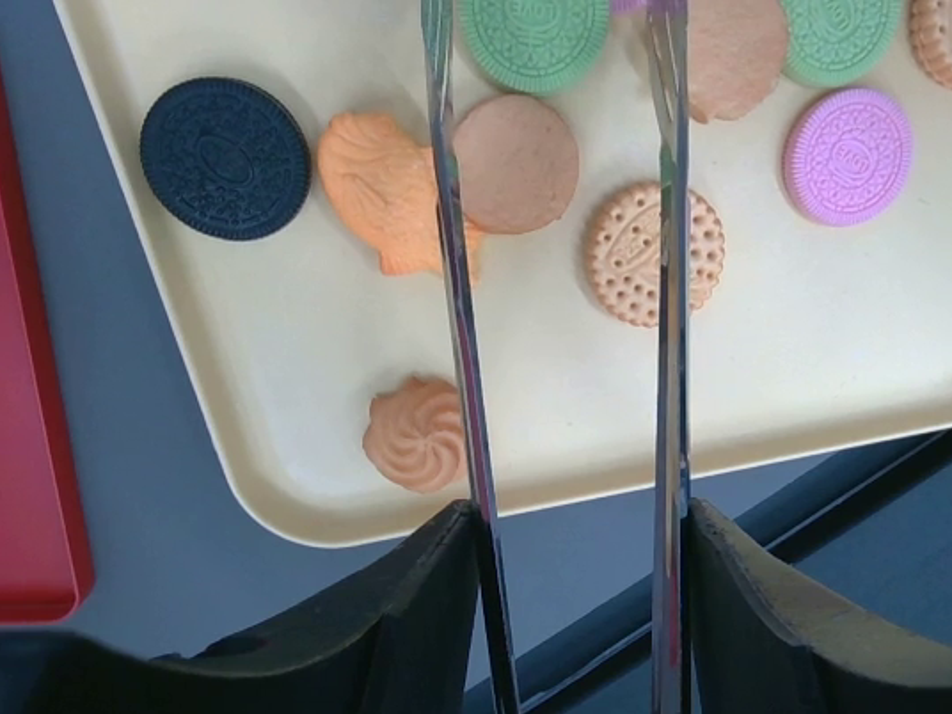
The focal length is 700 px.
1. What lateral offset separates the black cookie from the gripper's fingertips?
Left 4.2 inches.
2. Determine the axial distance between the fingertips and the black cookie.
4.3 inches.
